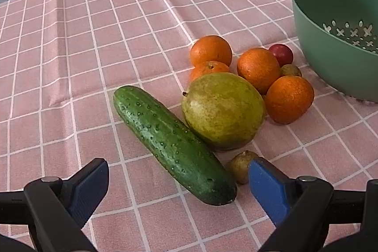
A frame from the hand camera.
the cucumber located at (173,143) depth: 255 millimetres
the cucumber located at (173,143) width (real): 36 millimetres
